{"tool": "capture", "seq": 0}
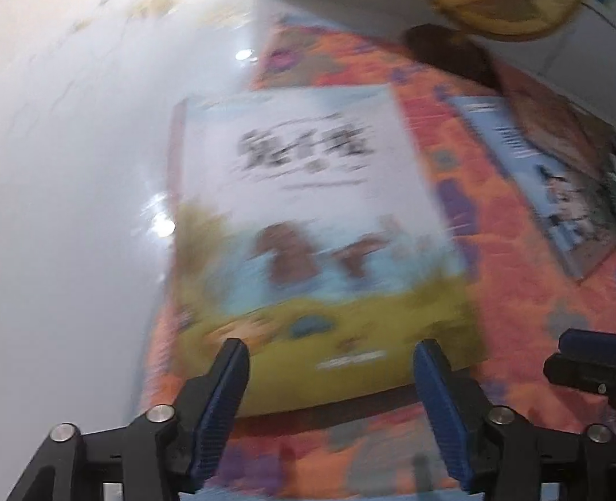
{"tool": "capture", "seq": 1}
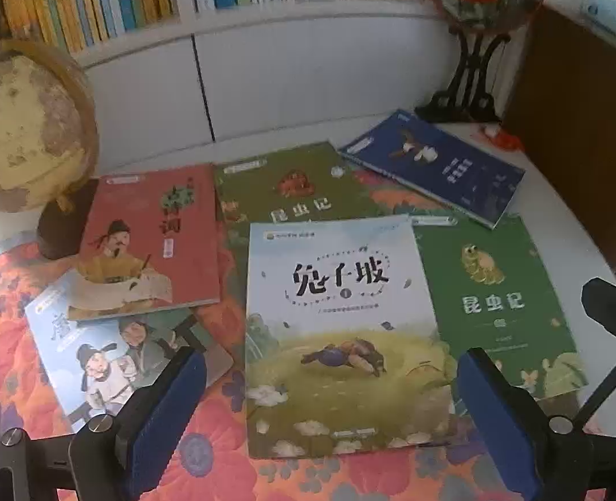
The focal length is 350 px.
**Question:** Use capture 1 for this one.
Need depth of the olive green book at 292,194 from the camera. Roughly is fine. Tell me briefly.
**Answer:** I'd say 405 mm.

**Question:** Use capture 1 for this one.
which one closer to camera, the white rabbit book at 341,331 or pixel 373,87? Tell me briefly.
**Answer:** The nearer one is the white rabbit book at 341,331.

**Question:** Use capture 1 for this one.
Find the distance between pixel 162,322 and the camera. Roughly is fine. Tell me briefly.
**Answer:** Approximately 304 mm.

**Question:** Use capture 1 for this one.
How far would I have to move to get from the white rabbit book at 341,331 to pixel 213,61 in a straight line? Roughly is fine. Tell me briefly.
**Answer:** Estimated: 367 mm.

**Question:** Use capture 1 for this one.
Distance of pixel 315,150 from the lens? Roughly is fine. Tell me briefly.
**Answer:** Roughly 462 mm.

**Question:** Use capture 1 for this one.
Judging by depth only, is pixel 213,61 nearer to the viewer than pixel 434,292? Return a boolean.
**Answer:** False

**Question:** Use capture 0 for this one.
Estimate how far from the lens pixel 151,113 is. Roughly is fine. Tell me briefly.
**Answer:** Looks like 259 mm.

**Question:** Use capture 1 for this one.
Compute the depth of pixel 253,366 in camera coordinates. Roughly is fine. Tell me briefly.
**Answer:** Maybe 281 mm.

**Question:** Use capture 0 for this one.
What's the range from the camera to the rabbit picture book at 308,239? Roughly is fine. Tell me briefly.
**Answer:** The rabbit picture book at 308,239 sits about 198 mm away.

